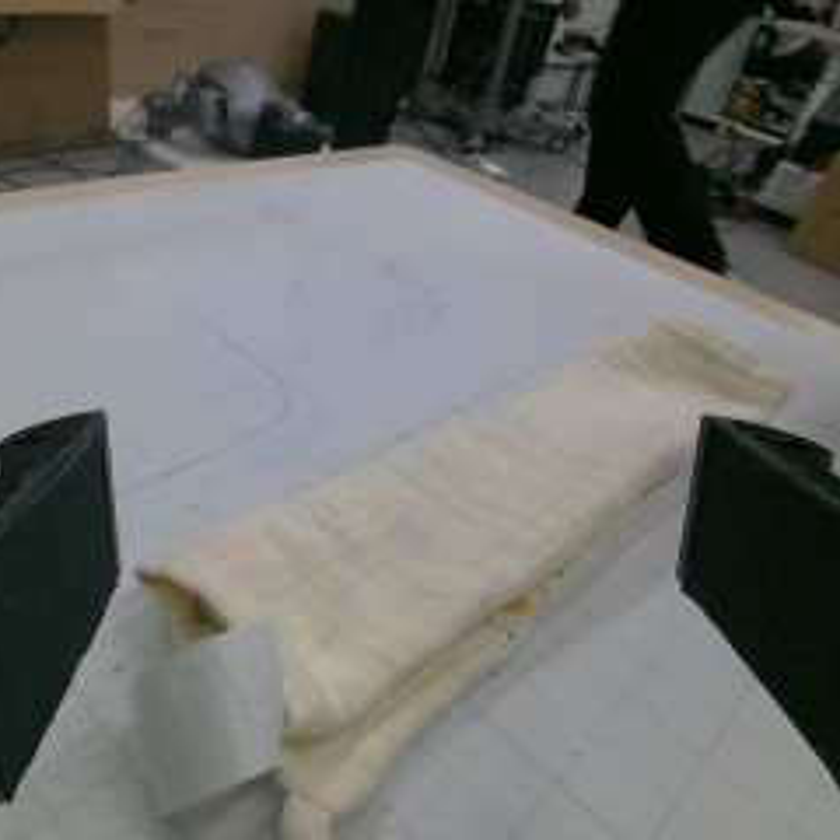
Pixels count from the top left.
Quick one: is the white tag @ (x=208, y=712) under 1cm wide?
no
